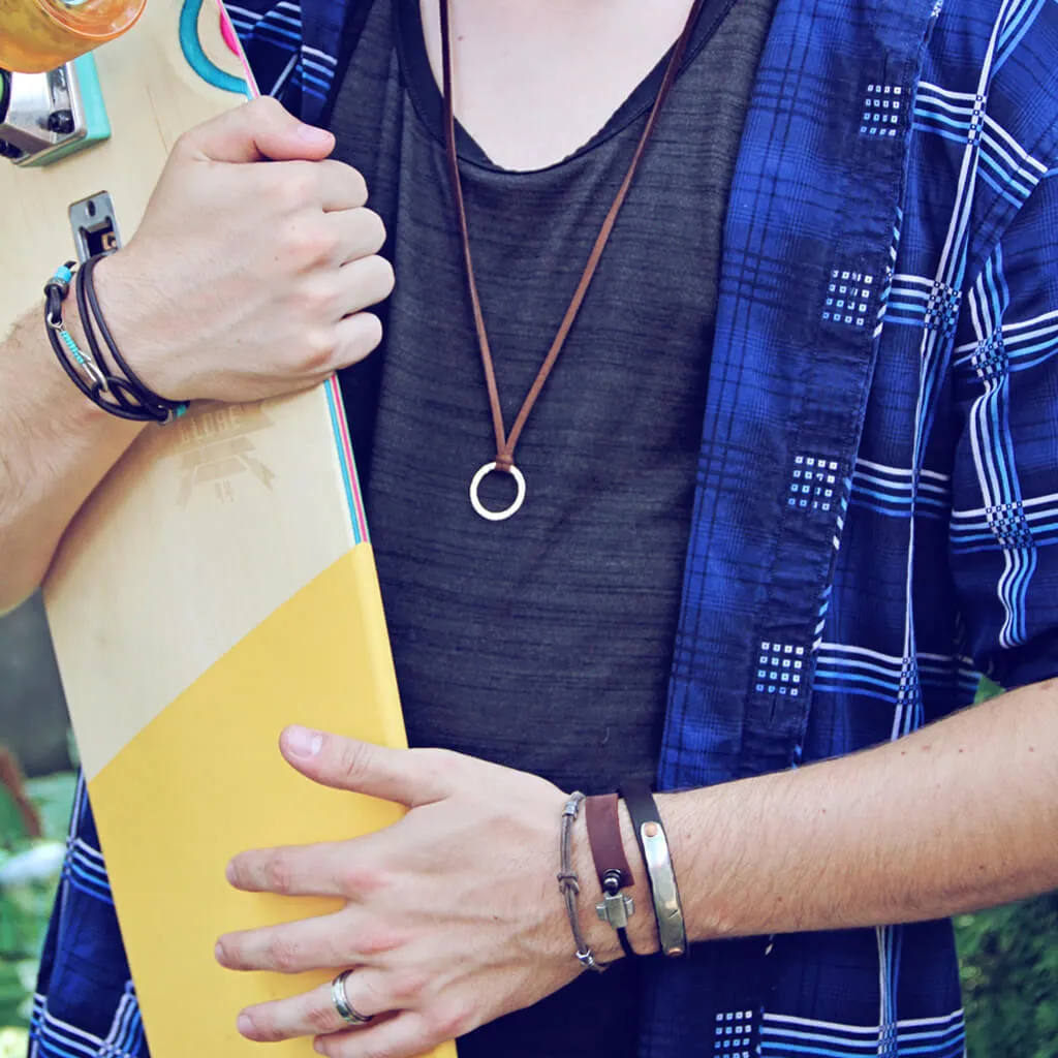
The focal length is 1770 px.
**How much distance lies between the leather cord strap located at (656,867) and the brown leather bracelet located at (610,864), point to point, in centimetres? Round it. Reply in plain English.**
A straight line from the leather cord strap located at (656,867) to the brown leather bracelet located at (610,864) would be 2 cm long.

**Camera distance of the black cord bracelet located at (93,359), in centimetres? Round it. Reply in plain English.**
In this image, the depth of the black cord bracelet located at (93,359) is roughly 71 cm.

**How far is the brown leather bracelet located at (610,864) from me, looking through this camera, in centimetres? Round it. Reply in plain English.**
The estimated depth of the brown leather bracelet located at (610,864) from the camera is 66 cm.

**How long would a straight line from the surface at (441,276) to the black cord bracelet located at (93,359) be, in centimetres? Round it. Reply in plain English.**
Taking depth into account, the surface at (441,276) and the black cord bracelet located at (93,359) are 15 cm apart.

